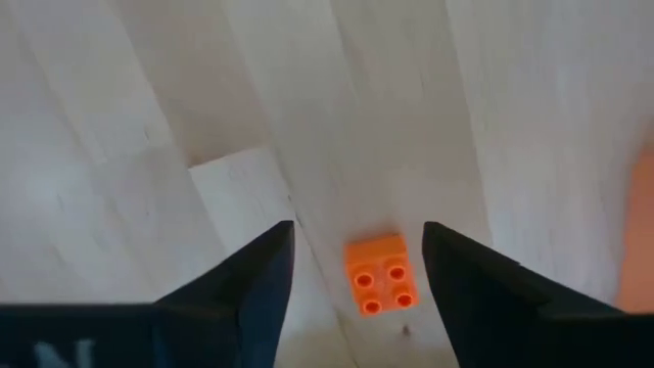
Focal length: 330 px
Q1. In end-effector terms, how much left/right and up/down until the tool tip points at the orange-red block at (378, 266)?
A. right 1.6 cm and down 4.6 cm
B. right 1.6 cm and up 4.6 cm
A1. A.

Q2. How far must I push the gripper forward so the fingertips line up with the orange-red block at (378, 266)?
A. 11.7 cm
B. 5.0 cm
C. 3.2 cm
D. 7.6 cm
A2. B.

